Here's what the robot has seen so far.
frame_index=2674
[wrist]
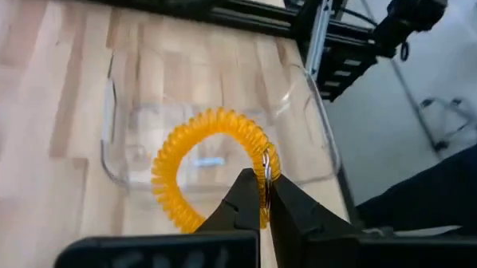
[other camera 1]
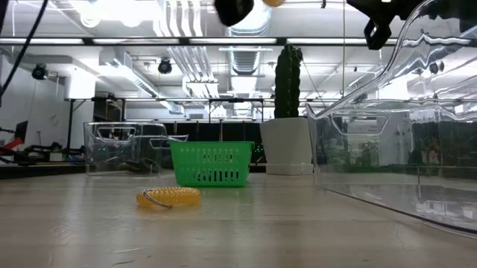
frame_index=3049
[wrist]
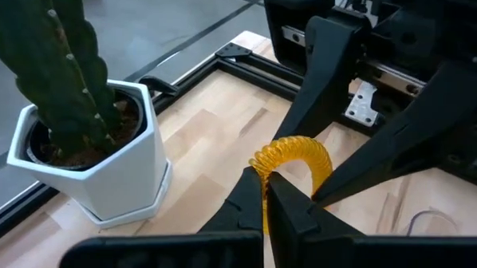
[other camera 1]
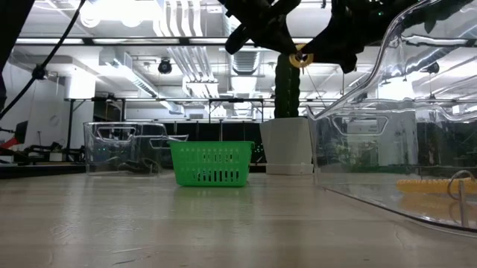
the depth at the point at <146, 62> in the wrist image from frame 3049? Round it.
around 7 feet
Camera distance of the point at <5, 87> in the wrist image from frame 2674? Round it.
around 1 foot
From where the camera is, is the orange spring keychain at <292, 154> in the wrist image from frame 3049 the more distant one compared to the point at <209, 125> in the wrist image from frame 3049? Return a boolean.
false
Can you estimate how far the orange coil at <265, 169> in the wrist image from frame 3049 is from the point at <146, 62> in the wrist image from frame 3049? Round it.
around 8 feet
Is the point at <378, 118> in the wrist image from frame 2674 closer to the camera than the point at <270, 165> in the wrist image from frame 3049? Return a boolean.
false
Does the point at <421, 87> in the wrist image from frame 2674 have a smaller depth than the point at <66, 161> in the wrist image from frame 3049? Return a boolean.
false
